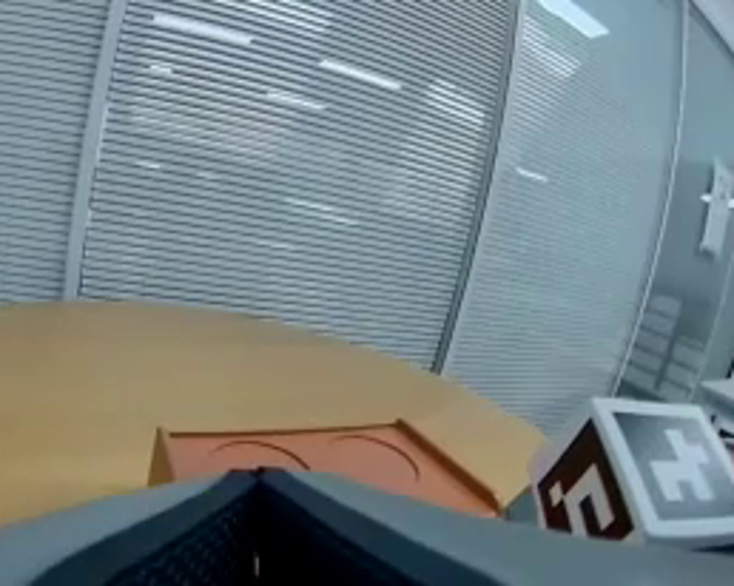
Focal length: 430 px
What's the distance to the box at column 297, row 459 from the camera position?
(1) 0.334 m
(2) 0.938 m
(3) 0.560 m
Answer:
1
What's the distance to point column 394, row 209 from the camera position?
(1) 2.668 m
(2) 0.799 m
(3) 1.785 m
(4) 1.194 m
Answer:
4
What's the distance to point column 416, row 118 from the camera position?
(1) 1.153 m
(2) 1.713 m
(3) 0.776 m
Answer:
1
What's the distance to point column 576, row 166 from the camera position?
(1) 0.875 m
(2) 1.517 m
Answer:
2
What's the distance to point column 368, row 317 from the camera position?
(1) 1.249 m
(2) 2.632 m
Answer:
1
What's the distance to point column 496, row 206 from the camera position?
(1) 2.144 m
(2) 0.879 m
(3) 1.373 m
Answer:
3
